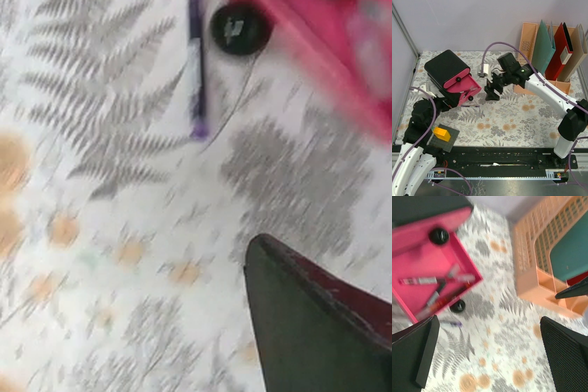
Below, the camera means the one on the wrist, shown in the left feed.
Question: Let me know the depth of the spot at (x=391, y=271). Give it in mm. Format: JSON
Answer: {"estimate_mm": 381}

Question: Find the depth of the cloth at (x=109, y=266). Give it in mm. Format: JSON
Answer: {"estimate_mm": 364}

Question: I need to know which of the spot at (x=381, y=353) and the spot at (x=133, y=357) is farther from the camera. Format: JSON
Answer: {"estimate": "spot at (x=133, y=357)"}

Question: Which has more distance from the camera: the spot at (x=123, y=359) or the spot at (x=272, y=286)? Format: JSON
Answer: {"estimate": "spot at (x=123, y=359)"}

Question: Tell me if the spot at (x=157, y=258) is beyond 190 mm from the camera. Format: JSON
Answer: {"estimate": true}

Question: Looking at this photo, what's the depth of the spot at (x=80, y=60), in mm? Format: JSON
Answer: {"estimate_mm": 366}

Question: Find the real distance, not the image one, between the cloth at (x=109, y=266) and the spot at (x=157, y=258). Give it in mm. Format: JSON
Answer: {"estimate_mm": 29}

